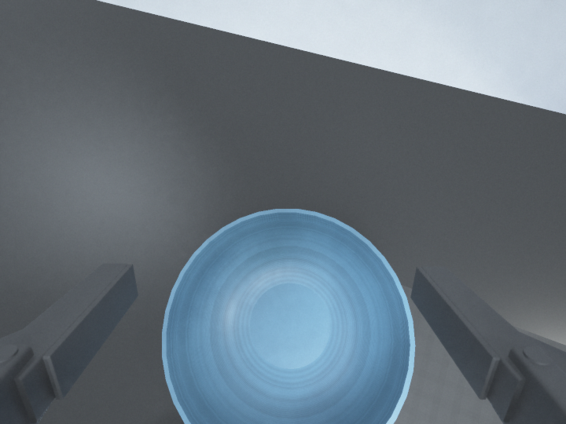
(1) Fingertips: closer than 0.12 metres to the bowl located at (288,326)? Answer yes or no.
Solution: no
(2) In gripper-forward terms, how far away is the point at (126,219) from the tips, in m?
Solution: 0.189
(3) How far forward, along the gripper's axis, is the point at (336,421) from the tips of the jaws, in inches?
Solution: 2.0
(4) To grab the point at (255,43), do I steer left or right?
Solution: left
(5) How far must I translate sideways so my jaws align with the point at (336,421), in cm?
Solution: right: 4.0
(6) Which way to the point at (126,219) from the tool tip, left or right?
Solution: left
